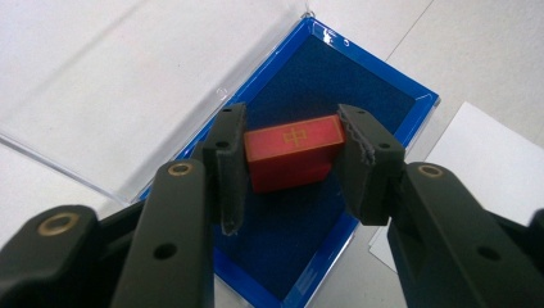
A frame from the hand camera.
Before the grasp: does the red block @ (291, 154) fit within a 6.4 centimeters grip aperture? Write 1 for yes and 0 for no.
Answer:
1
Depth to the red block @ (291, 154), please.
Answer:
~9.8 centimeters.
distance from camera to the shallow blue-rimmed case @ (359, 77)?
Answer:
~14.6 centimeters.
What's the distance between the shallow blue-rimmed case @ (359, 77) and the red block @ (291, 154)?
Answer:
~7.3 centimeters.
